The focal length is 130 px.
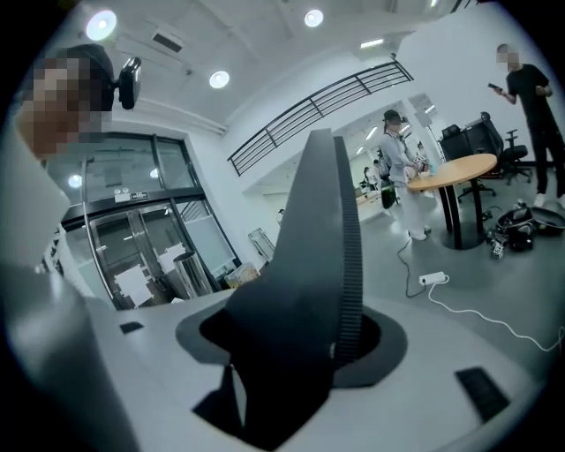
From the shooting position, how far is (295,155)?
3386 millimetres

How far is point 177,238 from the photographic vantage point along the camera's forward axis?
7.038ft

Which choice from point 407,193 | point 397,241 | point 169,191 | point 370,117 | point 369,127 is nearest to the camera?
point 407,193

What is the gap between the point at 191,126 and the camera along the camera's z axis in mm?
2899

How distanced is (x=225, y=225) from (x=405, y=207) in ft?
11.418

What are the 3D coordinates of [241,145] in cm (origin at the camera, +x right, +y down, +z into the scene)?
(-152.4, -257.6, 384.9)

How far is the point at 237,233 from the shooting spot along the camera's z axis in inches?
127.41

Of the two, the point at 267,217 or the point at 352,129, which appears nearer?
the point at 352,129

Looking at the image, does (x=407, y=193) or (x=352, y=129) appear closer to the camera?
(x=407, y=193)

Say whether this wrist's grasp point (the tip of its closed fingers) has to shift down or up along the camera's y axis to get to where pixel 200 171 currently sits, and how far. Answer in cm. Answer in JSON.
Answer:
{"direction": "up", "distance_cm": 141.1}

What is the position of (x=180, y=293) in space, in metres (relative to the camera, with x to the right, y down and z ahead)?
(-1.866, 1.208, 1.782)

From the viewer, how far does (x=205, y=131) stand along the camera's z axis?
11.106ft

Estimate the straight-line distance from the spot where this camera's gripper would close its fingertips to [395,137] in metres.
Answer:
1.834

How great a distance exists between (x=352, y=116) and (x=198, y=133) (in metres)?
4.417

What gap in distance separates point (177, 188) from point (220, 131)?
9.214 feet

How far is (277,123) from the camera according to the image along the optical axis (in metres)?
3.338

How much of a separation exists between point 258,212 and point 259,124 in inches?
112.57

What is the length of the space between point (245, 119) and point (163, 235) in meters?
4.117

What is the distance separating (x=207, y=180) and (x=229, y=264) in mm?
2188

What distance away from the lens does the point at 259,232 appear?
385.5cm

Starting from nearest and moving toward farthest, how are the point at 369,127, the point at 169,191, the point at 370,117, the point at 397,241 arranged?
the point at 397,241
the point at 169,191
the point at 370,117
the point at 369,127

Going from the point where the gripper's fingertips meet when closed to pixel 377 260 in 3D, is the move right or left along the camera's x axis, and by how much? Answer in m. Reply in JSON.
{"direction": "right", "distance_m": 1.158}

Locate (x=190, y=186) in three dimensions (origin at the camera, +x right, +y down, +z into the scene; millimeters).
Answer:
(-2544, -970, 2940)

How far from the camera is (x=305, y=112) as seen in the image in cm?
303.4

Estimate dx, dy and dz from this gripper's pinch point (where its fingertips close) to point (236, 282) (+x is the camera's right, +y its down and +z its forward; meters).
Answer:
(-1.054, 1.152, 2.380)

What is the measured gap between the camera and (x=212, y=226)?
3.037m

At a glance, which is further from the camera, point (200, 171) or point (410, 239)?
point (200, 171)
